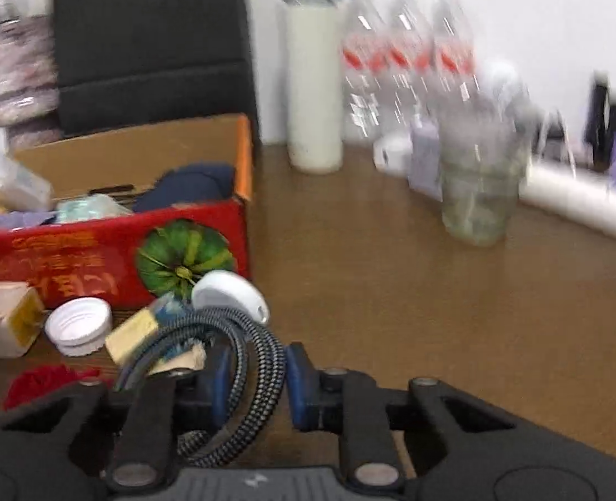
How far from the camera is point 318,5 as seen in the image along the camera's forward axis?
0.367 meters

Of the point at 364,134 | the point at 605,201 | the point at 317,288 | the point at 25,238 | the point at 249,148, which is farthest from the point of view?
the point at 364,134

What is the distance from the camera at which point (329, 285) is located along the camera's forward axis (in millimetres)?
271

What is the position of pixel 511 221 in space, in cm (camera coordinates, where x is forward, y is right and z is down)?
(35.2, 19.0, -2.7)

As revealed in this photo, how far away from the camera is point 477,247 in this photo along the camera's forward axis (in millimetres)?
311

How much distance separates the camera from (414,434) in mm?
84

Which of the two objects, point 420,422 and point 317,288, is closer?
point 420,422

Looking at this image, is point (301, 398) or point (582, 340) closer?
point (301, 398)

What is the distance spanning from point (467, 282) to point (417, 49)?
354 mm

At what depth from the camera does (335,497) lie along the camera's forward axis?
0.168ft

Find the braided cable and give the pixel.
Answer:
(270, 371)

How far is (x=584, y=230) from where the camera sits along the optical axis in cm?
33.6

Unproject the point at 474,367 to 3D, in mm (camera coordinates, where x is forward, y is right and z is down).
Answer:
(203, 90, 62)

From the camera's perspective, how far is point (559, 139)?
508 millimetres

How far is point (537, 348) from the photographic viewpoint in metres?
0.212

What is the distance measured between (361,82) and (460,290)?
1.131 feet

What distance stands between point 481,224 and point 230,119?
0.264 meters

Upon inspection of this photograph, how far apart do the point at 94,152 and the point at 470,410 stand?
1.440 ft
